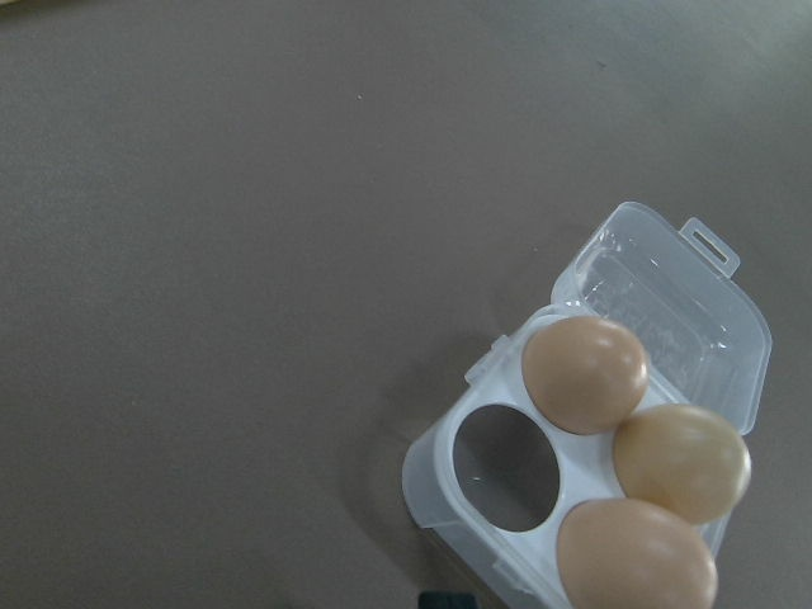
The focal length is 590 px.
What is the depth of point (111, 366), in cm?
19.1
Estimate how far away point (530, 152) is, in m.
0.34
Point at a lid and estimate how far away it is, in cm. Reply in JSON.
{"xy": [652, 278], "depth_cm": 31.1}
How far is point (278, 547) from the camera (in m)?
0.18
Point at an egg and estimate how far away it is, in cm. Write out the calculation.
Pixel: (629, 555)
Edge pixels: (557, 553), (709, 553)
Size in the image = 709 - 557 = 152 px
True size ~ 4.5 cm
Depth = focal length * true size / size in the image = 590 * 4.5 / 152 = 17.5 cm
